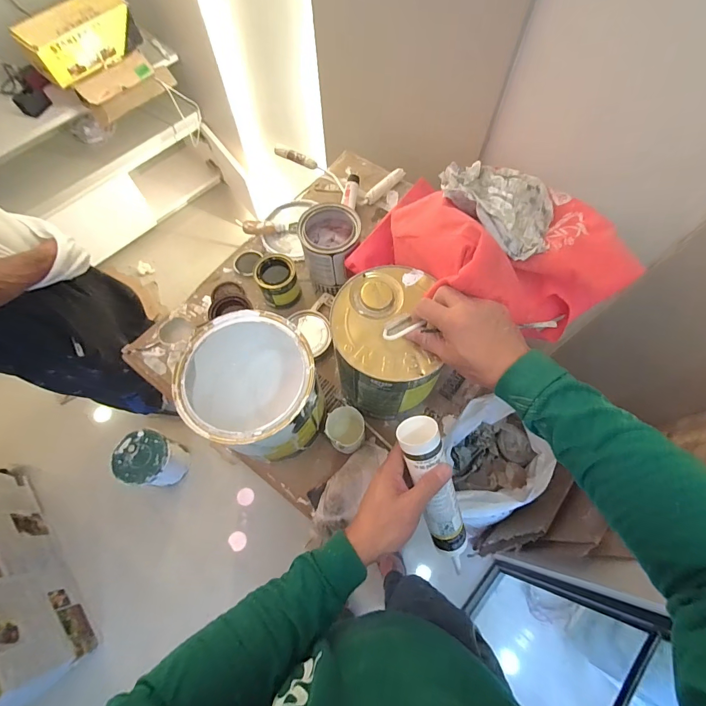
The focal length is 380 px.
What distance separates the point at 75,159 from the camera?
4.912 ft

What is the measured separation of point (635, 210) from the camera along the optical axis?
2.247 ft

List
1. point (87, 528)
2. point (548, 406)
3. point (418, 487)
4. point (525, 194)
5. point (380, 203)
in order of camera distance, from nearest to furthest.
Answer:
point (548, 406), point (418, 487), point (525, 194), point (380, 203), point (87, 528)

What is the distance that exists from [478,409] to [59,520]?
148.2 centimetres

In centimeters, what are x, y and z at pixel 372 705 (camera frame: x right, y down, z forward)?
(1.5, 26.1, 28.6)

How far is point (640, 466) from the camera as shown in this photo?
1.007ft

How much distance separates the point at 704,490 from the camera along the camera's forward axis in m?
0.288

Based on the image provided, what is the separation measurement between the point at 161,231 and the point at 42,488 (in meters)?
1.197

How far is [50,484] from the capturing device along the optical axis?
143.9cm

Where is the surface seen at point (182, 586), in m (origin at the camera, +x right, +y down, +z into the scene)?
(-0.599, 0.823, 1.371)

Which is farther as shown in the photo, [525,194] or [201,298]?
[201,298]

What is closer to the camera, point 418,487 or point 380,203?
point 418,487

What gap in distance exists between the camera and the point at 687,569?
0.273 metres

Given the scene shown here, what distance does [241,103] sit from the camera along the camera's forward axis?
4.457ft

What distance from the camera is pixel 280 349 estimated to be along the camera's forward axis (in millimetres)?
590

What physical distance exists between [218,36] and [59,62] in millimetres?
469

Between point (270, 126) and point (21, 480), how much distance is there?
155.2 cm

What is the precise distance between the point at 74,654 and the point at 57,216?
1475 millimetres

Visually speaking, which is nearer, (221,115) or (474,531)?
(474,531)

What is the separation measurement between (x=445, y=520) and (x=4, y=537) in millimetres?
1404

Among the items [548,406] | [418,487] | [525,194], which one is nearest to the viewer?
[548,406]

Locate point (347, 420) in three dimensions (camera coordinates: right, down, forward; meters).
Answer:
(-0.008, 0.109, 0.618)

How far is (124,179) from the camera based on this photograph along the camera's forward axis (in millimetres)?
1654
